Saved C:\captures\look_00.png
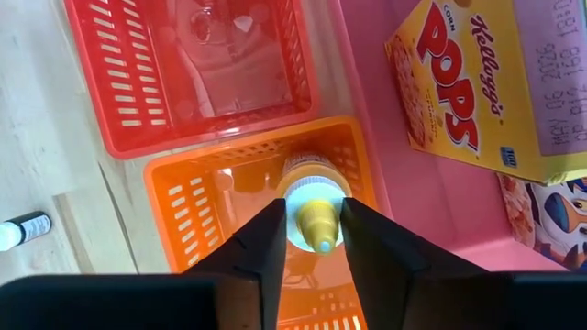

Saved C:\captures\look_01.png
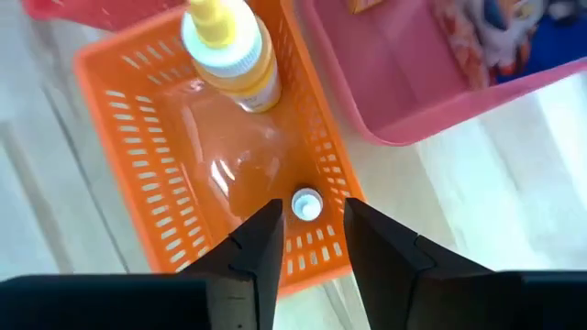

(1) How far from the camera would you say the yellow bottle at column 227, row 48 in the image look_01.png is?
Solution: Roughly 10.8cm.
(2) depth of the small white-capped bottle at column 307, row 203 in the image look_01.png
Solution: Roughly 16.0cm.
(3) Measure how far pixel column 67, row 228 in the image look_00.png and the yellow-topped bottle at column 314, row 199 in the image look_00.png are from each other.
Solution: Roughly 21.3cm.
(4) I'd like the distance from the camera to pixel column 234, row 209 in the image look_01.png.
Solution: Roughly 20.5cm.
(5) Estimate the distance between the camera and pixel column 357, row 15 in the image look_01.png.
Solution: Roughly 20.0cm.
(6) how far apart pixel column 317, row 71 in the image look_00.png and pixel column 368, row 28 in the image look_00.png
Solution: Roughly 4.3cm.
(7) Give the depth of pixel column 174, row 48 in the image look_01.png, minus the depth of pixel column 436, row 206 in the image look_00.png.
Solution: -3.5cm.
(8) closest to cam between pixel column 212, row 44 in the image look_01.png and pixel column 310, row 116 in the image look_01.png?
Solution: Pixel column 212, row 44 in the image look_01.png.
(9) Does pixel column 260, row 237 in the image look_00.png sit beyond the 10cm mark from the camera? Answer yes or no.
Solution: No.
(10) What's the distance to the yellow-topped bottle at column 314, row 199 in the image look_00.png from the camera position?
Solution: Roughly 10.8cm.
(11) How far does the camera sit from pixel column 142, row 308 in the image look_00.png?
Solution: Roughly 3.4cm.
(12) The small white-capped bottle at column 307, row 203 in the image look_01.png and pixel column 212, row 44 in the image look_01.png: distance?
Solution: Roughly 9.1cm.
